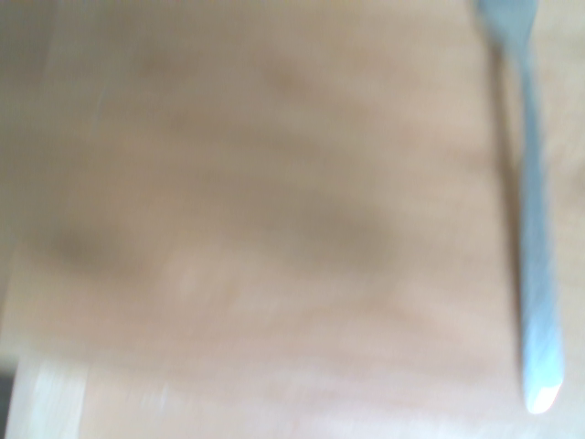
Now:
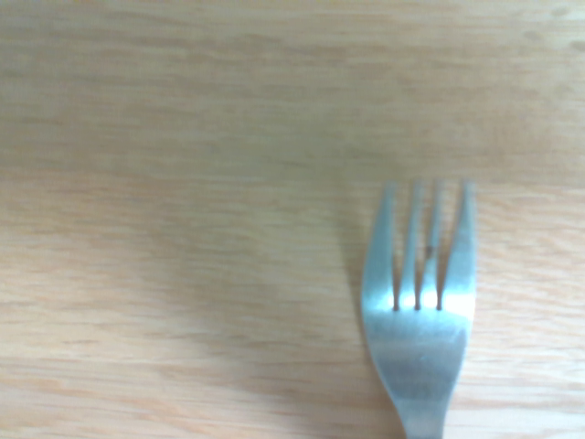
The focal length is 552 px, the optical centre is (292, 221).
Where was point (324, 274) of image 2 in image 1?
out of view
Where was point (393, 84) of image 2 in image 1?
out of view
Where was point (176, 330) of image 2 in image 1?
out of view
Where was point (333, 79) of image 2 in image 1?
out of view
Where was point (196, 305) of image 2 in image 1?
out of view
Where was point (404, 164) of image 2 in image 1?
out of view
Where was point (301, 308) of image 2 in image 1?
out of view
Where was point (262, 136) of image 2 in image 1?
out of view
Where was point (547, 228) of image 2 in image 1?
out of view
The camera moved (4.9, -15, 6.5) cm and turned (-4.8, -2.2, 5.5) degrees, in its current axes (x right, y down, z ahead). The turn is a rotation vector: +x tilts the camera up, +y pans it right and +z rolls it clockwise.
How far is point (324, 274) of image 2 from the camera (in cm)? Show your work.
In image 1: out of view, so can't triangulate
Depth ~ 15.6 cm
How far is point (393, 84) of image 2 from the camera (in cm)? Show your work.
In image 1: out of view, so can't triangulate
Depth ~ 15.2 cm
